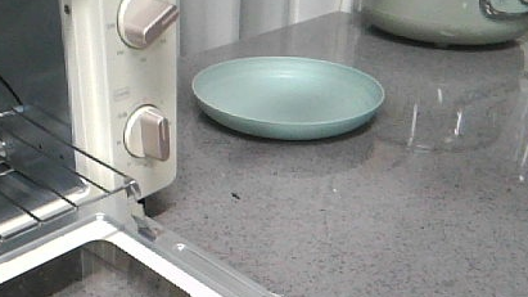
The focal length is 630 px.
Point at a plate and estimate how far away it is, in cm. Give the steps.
Position in the image: (294, 99)
Opposite edges: (197, 98), (383, 98)
Size in the image = 383 − 197 = 186 px
Actual size ≈ 18.6 cm
Distance = focal length × actual size ÷ size in the image = 630 × 18.6 ÷ 186 = 63.0 cm
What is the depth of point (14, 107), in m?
0.459
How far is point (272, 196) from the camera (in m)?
0.511
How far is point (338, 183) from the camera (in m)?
0.527
